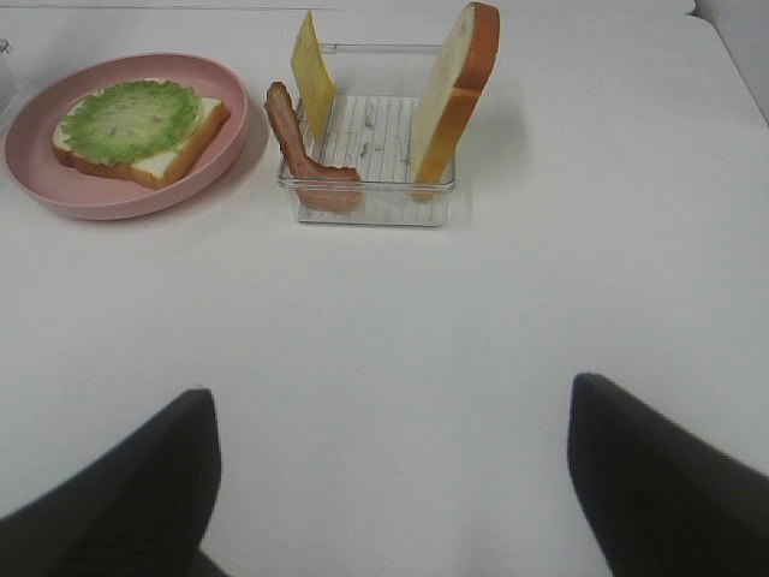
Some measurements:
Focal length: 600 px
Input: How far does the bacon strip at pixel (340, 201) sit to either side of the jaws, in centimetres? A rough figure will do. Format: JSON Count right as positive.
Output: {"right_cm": -3}
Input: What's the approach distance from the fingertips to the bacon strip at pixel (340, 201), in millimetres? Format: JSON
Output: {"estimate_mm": 342}
